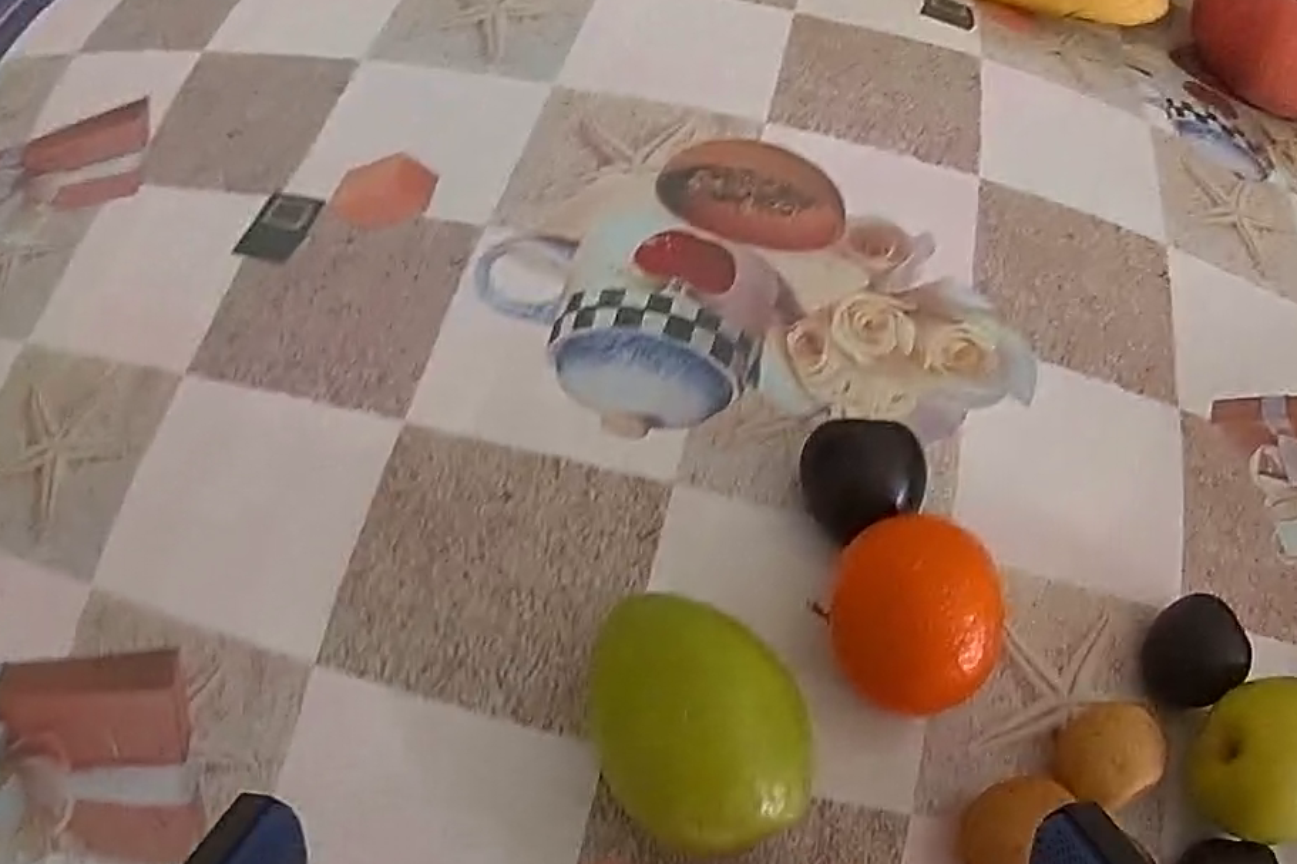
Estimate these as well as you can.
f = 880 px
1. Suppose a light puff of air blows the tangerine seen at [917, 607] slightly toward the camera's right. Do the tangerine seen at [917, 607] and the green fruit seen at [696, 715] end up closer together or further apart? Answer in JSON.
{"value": "further apart"}
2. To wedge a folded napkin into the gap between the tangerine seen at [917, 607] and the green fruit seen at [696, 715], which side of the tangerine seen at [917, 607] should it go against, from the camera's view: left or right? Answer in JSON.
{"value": "left"}
